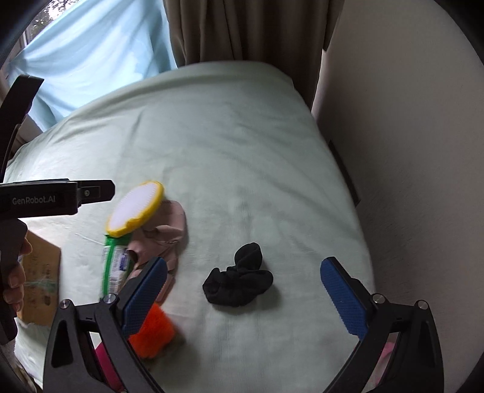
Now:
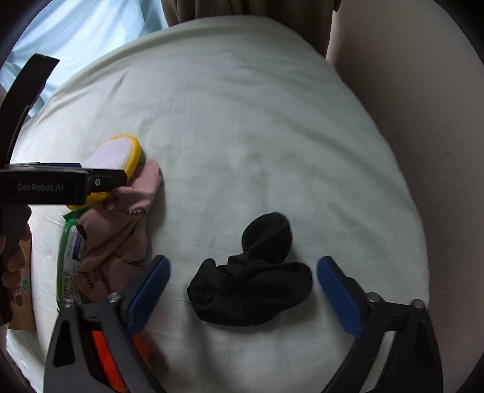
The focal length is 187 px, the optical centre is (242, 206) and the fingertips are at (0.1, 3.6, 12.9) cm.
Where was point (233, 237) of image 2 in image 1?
[230, 256]
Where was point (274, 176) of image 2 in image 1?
[256, 219]
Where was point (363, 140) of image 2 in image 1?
[324, 188]
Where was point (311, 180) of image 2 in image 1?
[279, 221]
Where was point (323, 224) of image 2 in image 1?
[284, 249]
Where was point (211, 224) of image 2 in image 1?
[217, 248]
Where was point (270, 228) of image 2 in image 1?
[249, 250]
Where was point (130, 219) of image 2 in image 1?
[168, 246]
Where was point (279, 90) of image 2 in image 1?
[265, 149]
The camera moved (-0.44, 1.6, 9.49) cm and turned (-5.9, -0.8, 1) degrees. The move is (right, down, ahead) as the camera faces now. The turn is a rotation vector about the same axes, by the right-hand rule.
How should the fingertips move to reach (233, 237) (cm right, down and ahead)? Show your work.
Match in image 1: (230, 256)
Lens distortion: small
Corrected for the turn = (230, 256) rotated by (5.9, 0.8, -1) degrees = (234, 236)
Parallax in x = 234 − 233 = 1 px, too small to triangulate
Depth ≈ 13.5 cm
Right of the camera = (x − centre x) × depth ÷ focal length = (233 − 242) × 13.5 ÷ 187 = -0.6 cm
Down from the camera = (y − centre y) × depth ÷ focal length = (237 − 206) × 13.5 ÷ 187 = 2.2 cm
From the fingertips = (right, down, depth) − fingertips = (-0.6, 2.2, 13.5) − (0.1, 3.6, 12.9) = (-0.7, -1.4, 0.6) cm
Between the fingers? maybe
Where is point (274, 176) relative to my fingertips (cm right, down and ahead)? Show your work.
Match in image 1: (256, 219)
Lens distortion: small
Corrected for the turn = (256, 219) rotated by (5.9, 0.8, -1) degrees = (259, 199)
Parallax in y = 199 − 176 = 23 px
Pixels from centre = 199 − 206 = -7 px
Depth = (focal length × move down − pixels from centre × move ahead) ÷ parallax = (187 × 1.6 − (-7) × 9.49) ÷ 23 = (299.2 − (-66.43)) ÷ 23 = 365.63 ÷ 23 = 15.9 cm
Right of the camera = (x − centre x) × depth ÷ focal length = (274 − 242) × 15.9 ÷ 187 = 2.7 cm
Down from the camera = (y − centre y) × depth ÷ focal length = (176 − 206) × 15.9 ÷ 187 = -2.6 cm
From the fingertips = (right, down, depth) − fingertips = (2.7, -2.6, 15.9) − (0.1, 3.6, 12.9) = (2.6, -6.2, 3.0) cm
Between the fingers? no
